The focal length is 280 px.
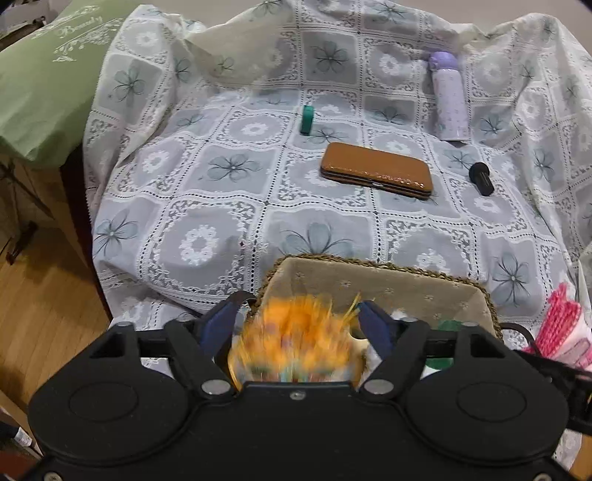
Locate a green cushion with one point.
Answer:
(48,85)

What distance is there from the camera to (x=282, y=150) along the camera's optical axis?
38.6cm

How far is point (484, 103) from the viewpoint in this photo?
0.425 m

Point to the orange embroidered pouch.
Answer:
(296, 340)

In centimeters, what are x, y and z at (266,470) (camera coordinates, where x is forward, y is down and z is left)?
(3.7, 4.1, 0.6)

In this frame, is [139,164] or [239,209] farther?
[139,164]

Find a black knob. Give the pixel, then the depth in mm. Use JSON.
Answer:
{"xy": [481, 178], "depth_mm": 355}

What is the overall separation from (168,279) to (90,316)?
837mm

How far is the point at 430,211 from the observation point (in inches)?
12.05

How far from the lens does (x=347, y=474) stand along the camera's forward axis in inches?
1.39

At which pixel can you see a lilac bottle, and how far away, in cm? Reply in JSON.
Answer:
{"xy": [449, 98], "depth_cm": 42.1}

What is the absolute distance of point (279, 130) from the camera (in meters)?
0.440

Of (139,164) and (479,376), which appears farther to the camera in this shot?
(139,164)

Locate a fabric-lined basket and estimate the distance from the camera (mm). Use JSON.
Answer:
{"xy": [388, 285], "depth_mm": 261}

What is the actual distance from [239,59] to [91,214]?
420 millimetres

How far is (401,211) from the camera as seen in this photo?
0.303m

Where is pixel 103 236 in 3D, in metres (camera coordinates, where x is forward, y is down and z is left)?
(0.277, -0.007, 0.238)

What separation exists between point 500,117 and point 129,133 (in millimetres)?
717

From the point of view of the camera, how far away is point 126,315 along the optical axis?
288 mm

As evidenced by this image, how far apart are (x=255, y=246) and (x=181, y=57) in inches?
18.44

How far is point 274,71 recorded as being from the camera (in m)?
0.501

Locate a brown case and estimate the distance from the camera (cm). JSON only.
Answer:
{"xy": [377, 170], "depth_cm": 33.9}
